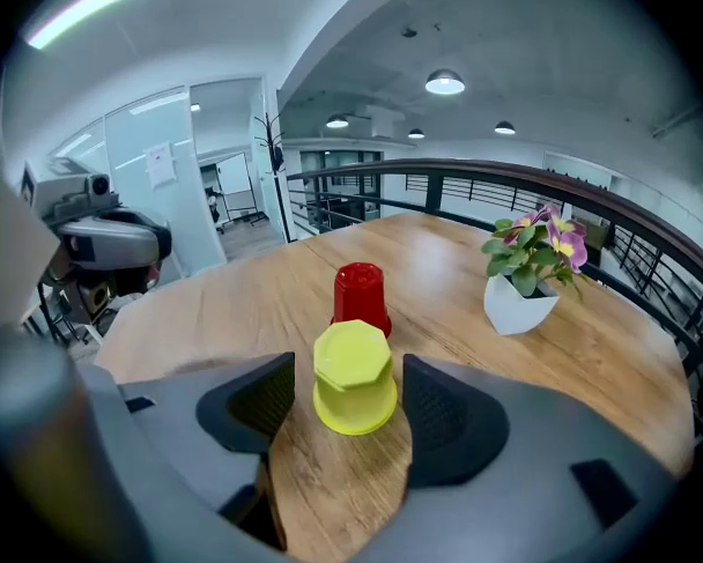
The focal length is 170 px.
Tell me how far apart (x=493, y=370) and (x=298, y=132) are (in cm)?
539.8

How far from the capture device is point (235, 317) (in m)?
0.230

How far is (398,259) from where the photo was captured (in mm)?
340

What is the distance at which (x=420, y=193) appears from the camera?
5448 mm

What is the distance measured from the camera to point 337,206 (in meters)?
5.302

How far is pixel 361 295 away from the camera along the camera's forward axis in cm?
15.3

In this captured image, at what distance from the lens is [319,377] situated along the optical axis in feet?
0.314

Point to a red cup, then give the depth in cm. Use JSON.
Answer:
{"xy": [362, 296], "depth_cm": 15.4}

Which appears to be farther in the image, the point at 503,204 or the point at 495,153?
the point at 503,204

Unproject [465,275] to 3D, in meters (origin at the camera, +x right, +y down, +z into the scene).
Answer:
(0.204, -0.009, 0.283)

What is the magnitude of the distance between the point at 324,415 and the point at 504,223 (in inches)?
10.99

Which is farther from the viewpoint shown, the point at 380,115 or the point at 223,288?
the point at 380,115

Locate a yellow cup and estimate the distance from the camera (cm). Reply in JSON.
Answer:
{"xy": [355, 379], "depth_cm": 8.8}

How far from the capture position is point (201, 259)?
184.0 centimetres

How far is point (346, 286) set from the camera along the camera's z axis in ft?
0.510

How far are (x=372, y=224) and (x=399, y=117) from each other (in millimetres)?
5449

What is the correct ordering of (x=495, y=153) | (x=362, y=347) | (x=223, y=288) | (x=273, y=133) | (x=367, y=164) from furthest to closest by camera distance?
(x=495, y=153) → (x=273, y=133) → (x=367, y=164) → (x=223, y=288) → (x=362, y=347)

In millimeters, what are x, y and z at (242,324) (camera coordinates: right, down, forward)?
(-152, 61, 219)

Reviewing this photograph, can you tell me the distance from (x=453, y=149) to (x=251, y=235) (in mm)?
5902
